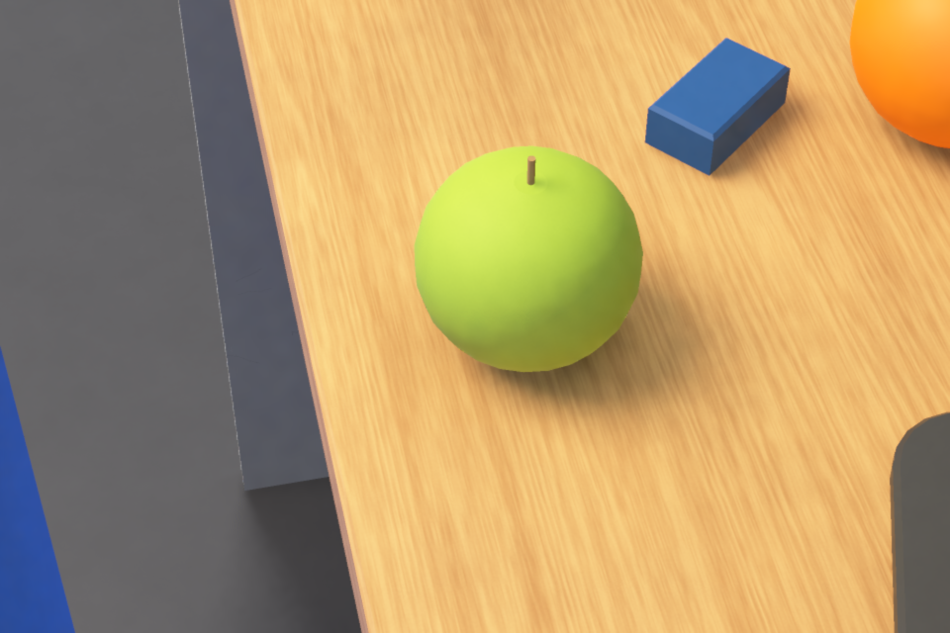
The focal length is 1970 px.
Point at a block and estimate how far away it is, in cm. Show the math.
Location: (716, 106)
Edge pixels: (667, 153), (766, 57)
Span in pixels = √((766 − 667)² + (153 − 57)²) = 138 px
Physical span ≈ 5.3 cm
Depth = focal length × physical span / span in pixels = 1970 × 5.3 / 138 = 75.7 cm
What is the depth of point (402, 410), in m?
0.637
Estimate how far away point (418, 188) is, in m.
0.707
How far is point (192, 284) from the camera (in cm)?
183.1
